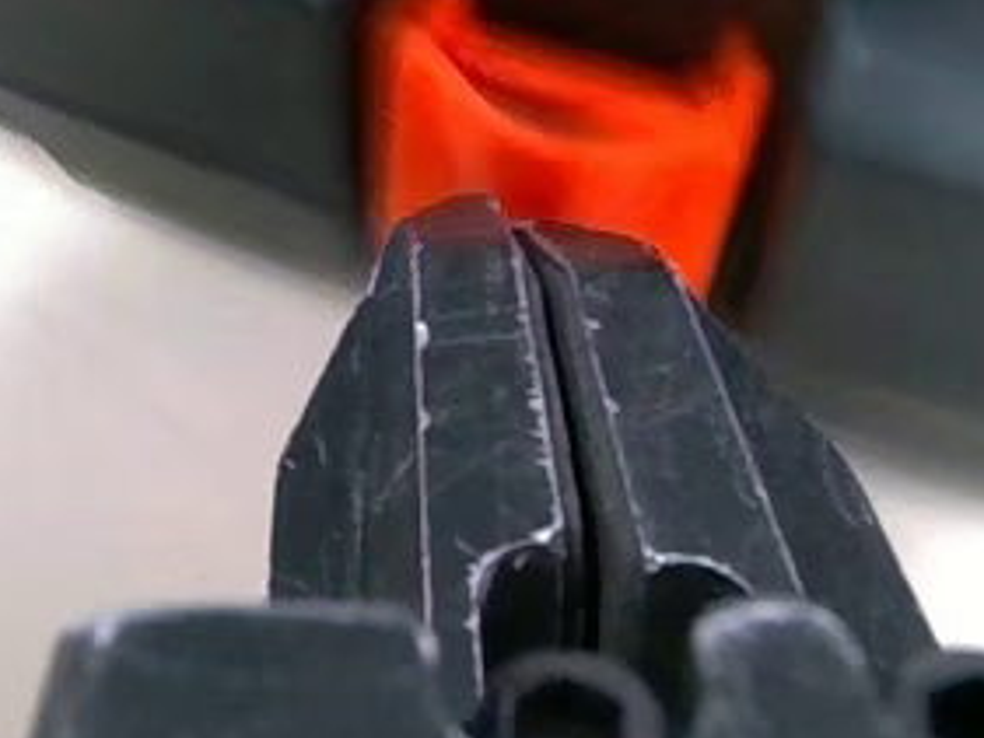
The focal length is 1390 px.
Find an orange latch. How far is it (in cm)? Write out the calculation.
Position in the image: (565, 110)
Opposite edges: (367, 82), (747, 178)
Span in the image = √((747 - 367)² + (178 - 82)²) = 392 px
Actual span ≈ 3.0 cm
Distance = focal length × actual span / span in the image = 1390 × 3.0 / 392 = 10.6 cm
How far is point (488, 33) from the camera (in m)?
0.10
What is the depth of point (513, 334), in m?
0.08
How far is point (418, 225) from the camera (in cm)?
9.0
